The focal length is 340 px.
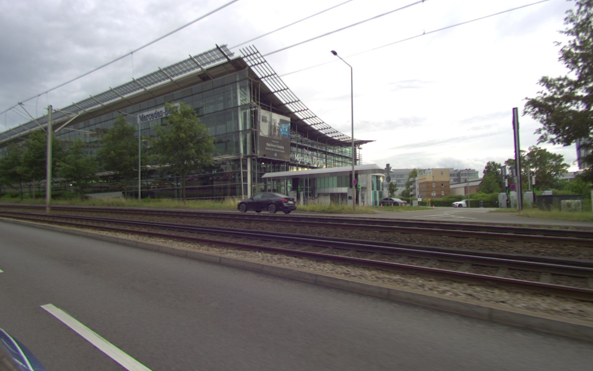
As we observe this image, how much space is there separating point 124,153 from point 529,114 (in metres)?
42.4

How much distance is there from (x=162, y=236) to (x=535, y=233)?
36.1ft

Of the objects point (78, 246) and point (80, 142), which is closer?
point (78, 246)

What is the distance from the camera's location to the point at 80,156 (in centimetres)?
5095

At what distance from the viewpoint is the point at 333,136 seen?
228ft

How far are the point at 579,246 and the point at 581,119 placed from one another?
14.4m

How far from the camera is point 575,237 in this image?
7393 millimetres

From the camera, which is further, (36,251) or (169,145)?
(169,145)

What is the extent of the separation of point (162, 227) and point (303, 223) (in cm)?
626

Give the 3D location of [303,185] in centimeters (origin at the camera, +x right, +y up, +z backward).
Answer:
(124, 2, -6452)

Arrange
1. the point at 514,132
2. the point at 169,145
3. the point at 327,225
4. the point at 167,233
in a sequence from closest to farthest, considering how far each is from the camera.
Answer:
the point at 327,225 → the point at 167,233 → the point at 514,132 → the point at 169,145

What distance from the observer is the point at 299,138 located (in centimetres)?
6233

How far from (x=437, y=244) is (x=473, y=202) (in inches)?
2138

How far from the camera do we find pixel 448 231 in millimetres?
9049

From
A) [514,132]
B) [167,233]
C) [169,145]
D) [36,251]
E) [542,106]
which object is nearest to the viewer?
[36,251]

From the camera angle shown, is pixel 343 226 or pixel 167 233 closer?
pixel 343 226

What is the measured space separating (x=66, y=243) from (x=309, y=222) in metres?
7.38

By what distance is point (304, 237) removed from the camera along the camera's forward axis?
10.5m

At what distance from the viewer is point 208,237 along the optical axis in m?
11.3

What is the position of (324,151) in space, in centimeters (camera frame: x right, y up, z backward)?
(583, 685, -7111)

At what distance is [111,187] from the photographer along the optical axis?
233ft

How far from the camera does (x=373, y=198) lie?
66.7 m

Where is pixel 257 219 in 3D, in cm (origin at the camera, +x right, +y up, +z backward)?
(-154, -132, -1341)
